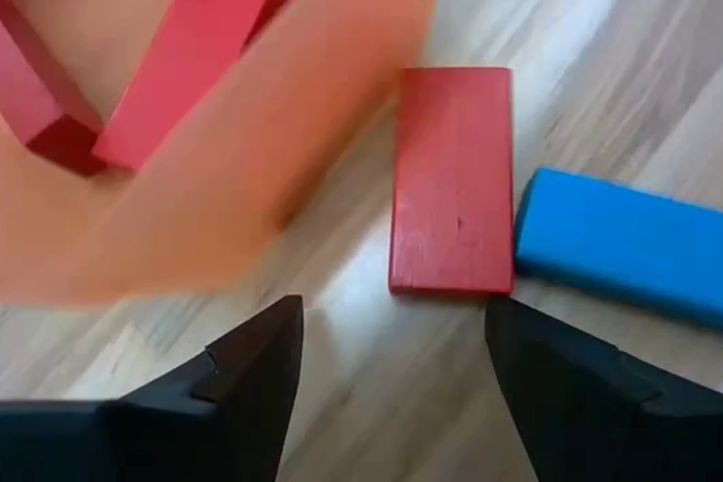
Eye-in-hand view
The straight-line distance between the gripper tips and the blue block at pixel (653, 252) is 6.2 centimetres.
The straight-line distance between the gripper tips and the red block at pixel (452, 178) is 3.8 centimetres.
